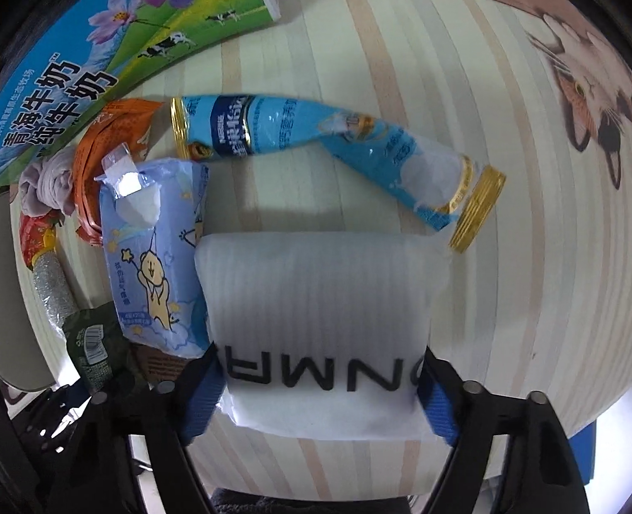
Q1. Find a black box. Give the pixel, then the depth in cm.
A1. Not in the image

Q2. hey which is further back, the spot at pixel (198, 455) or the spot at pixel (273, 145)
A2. The spot at pixel (198, 455)

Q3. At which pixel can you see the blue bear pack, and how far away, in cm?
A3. (154, 258), 10.7 centimeters

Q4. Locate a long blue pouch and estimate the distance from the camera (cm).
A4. (320, 138), 11.2 centimeters

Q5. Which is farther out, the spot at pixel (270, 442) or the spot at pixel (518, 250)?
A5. The spot at pixel (270, 442)

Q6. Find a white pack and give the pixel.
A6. (320, 317)

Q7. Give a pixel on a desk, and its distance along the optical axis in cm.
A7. (506, 233), 11.3 centimeters

